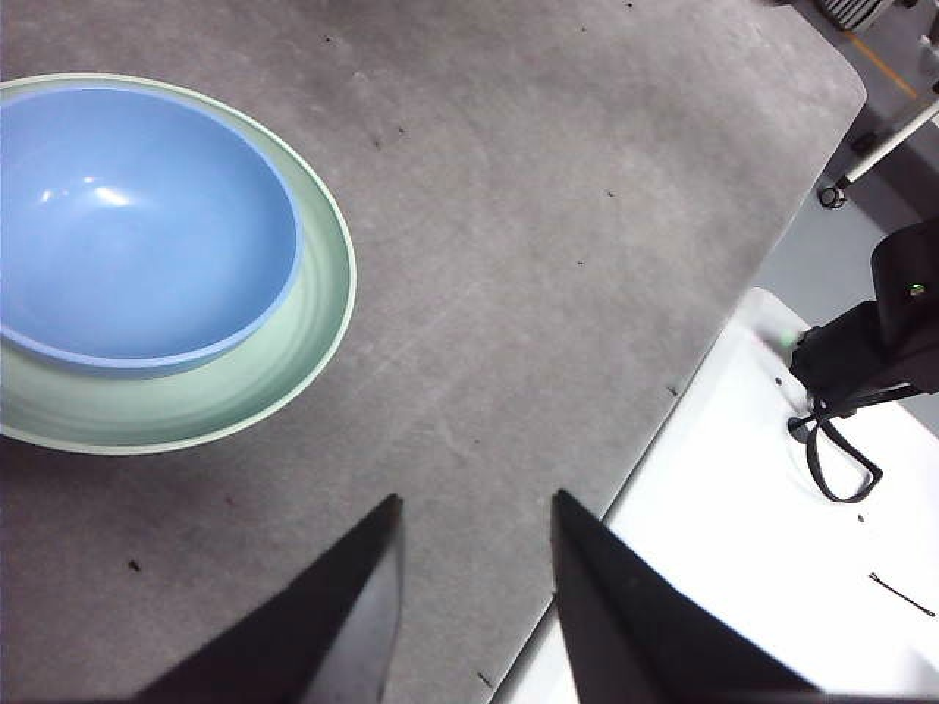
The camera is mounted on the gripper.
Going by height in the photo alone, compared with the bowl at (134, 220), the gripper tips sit lower.
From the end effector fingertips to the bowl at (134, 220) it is 25.5 cm.
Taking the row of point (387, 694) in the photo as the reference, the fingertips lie above it.
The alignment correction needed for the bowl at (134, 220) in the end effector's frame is 15.7 cm left and 2.1 cm up.
